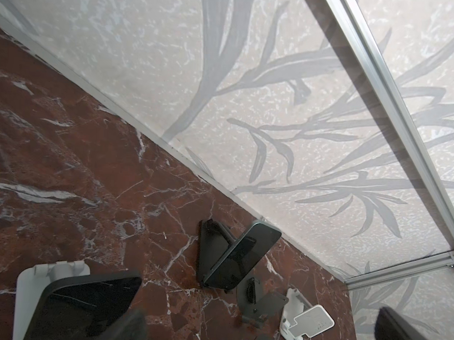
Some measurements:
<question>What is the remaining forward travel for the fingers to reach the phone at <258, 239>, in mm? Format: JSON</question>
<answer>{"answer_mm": 260}</answer>
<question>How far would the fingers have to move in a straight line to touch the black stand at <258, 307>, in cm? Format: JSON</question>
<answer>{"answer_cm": 40.4}</answer>
